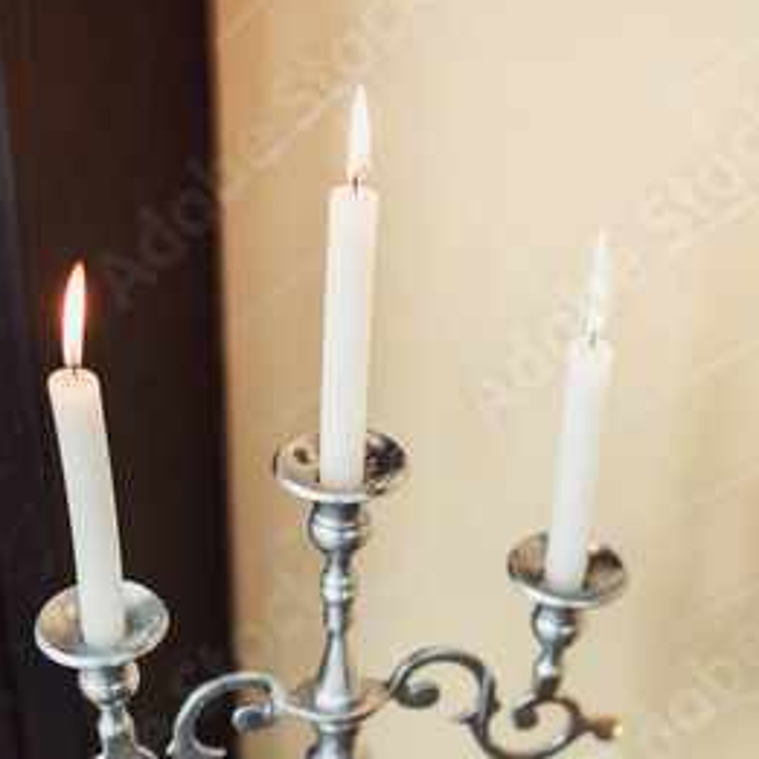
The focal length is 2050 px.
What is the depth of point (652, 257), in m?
1.008
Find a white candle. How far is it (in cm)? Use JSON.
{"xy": [347, 315], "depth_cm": 83.3}
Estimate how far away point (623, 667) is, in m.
1.136
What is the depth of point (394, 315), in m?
1.080
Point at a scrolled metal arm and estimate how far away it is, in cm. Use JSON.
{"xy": [143, 757], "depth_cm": 90.6}
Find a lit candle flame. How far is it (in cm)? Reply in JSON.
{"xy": [597, 289], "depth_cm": 87.2}
